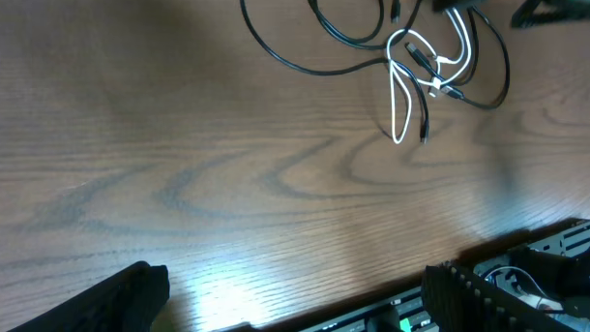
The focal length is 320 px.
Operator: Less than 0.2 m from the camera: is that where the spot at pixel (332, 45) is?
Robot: No
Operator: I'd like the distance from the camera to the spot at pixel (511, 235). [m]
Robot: 0.49
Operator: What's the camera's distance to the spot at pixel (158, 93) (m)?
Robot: 0.33
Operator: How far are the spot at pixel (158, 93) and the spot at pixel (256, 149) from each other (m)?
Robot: 0.12
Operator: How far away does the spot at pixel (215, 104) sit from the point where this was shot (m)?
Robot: 0.35
